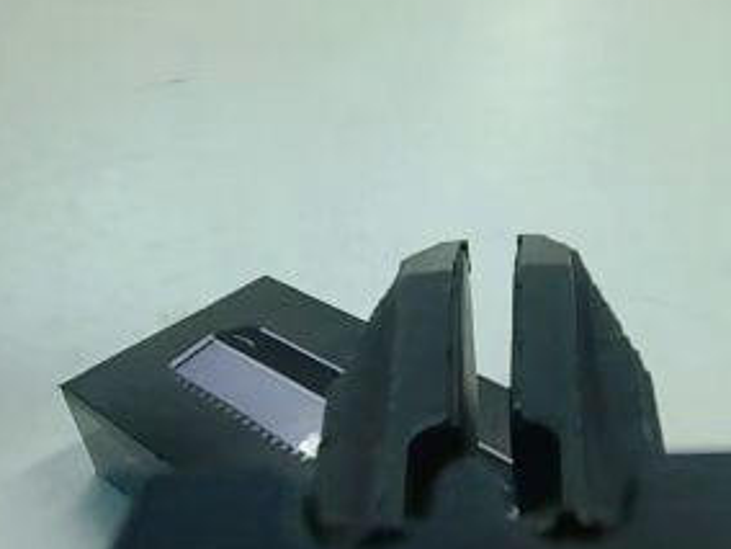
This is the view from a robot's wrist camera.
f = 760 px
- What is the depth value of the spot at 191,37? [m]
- Depth: 0.370 meters.
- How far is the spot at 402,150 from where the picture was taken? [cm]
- Maybe 30.1 centimeters.
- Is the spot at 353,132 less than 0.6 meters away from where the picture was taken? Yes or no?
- Yes
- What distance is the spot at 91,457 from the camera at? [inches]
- The camera is 7.1 inches from the spot at 91,457.
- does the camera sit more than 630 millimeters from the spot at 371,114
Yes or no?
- No
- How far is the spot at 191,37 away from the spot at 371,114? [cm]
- Around 10.3 centimeters.
